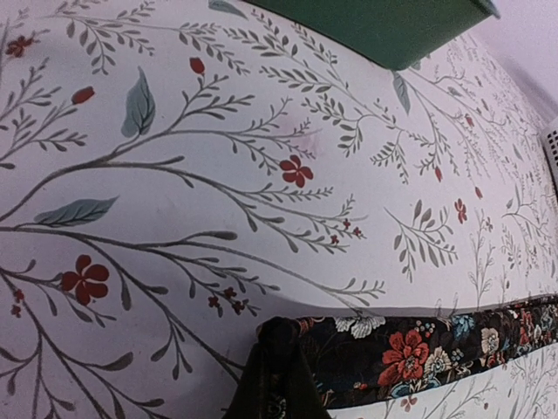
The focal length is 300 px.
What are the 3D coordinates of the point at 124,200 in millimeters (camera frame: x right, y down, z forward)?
(-51, -2, 92)

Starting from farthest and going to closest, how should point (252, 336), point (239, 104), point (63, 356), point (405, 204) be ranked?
1. point (405, 204)
2. point (239, 104)
3. point (252, 336)
4. point (63, 356)

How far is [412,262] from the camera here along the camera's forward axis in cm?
14.0

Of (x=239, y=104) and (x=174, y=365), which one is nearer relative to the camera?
(x=174, y=365)

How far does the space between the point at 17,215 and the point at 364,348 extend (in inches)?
5.43

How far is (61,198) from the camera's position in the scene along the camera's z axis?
8.2 cm

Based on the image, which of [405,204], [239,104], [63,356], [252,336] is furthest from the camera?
[405,204]

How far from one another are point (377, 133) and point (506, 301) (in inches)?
6.93

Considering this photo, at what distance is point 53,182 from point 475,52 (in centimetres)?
47.0

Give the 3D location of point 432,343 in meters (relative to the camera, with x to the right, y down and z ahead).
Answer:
(0.076, 0.067, 0.121)

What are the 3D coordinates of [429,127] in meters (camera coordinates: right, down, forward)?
(0.106, -0.054, 0.183)

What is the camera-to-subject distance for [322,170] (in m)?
0.130

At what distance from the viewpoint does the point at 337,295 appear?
4.59 inches

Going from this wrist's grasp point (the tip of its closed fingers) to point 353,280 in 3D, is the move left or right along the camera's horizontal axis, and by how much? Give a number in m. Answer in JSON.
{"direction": "right", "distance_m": 0.033}

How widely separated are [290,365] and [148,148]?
3.39 inches

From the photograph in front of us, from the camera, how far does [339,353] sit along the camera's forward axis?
0.339 feet

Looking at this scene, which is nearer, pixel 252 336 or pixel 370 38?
pixel 252 336

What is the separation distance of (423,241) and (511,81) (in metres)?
0.474

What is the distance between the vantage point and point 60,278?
76mm

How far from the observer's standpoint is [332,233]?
124 mm

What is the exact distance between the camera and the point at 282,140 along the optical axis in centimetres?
12.5

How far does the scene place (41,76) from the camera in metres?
0.086

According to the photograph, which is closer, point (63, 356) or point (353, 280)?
point (63, 356)

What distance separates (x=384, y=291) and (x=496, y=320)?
0.107 meters

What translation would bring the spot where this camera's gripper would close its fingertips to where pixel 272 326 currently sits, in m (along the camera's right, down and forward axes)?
(-0.002, -0.010, 0.003)

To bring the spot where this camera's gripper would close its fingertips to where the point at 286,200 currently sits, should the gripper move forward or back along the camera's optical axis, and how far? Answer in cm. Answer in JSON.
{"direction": "forward", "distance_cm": 2.4}

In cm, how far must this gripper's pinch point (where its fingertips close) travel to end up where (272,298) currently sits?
2.1
